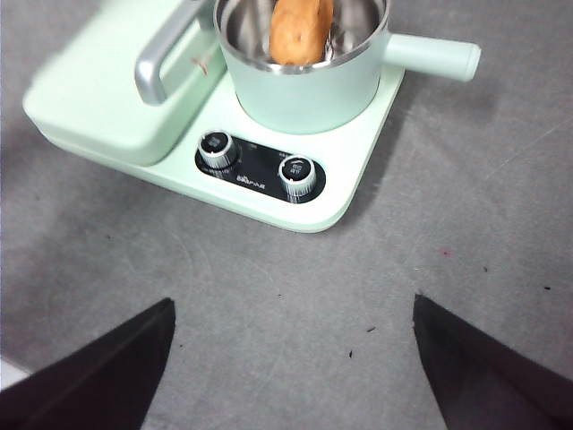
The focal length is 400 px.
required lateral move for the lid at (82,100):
left
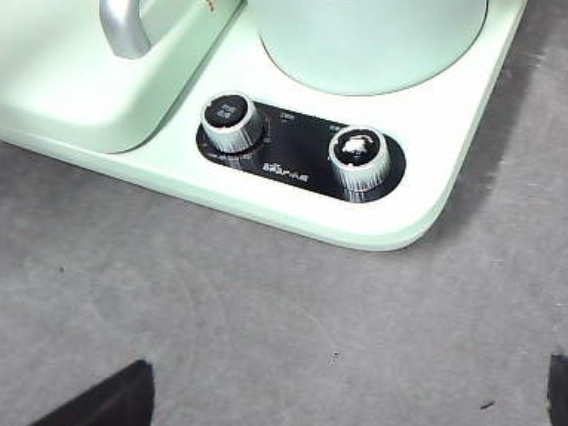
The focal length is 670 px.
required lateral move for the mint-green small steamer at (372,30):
right
